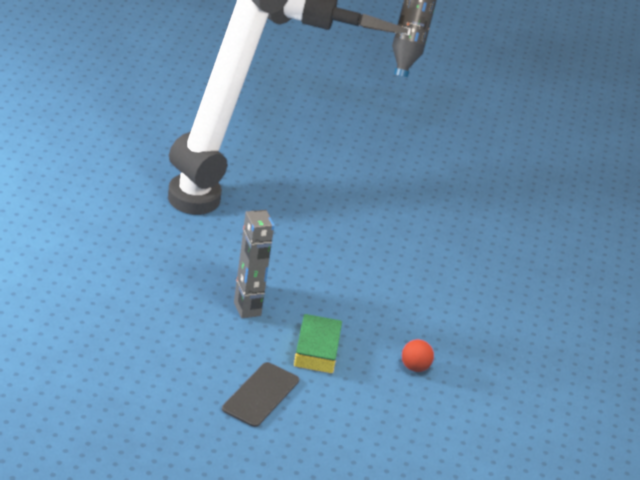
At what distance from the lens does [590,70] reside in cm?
364.1

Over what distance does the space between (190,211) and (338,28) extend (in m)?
0.867

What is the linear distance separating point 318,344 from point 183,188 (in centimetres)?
49.2

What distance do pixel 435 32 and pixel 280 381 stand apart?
1356 mm

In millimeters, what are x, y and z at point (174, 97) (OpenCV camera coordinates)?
(-314, -307, 3297)

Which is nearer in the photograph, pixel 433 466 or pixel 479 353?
pixel 433 466

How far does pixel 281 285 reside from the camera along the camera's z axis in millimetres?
2829

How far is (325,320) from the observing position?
8.890ft

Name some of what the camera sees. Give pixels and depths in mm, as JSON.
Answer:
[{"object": "sponge", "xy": [318, 343], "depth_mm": 2657}, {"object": "ball", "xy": [417, 355], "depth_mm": 2649}]

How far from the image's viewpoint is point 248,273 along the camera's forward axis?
8.779 feet

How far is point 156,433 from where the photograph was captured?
2.479m

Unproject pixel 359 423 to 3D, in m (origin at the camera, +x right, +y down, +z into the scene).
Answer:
(0.066, 0.308, 2.562)

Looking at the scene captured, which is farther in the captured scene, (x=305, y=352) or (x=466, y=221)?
(x=466, y=221)

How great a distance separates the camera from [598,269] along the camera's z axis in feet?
9.853

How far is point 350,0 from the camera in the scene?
3760 mm

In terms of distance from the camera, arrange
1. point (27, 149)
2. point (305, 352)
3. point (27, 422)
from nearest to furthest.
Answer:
point (27, 422) → point (305, 352) → point (27, 149)

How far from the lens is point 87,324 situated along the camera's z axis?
2.669 m

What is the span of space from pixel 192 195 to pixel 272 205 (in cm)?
16.9
